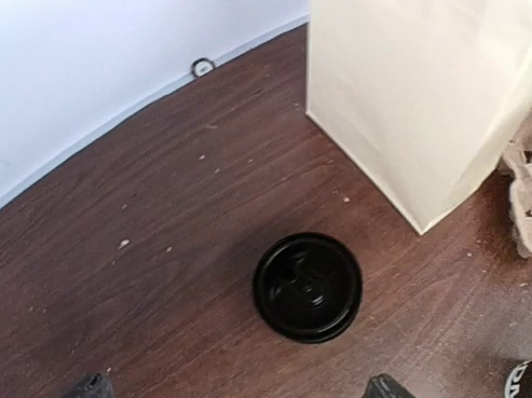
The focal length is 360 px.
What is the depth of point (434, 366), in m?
0.287
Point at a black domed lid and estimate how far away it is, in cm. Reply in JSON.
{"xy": [308, 278], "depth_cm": 30.0}
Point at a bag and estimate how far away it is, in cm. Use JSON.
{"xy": [439, 37], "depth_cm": 19.1}
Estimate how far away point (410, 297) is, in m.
0.324
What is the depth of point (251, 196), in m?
0.404
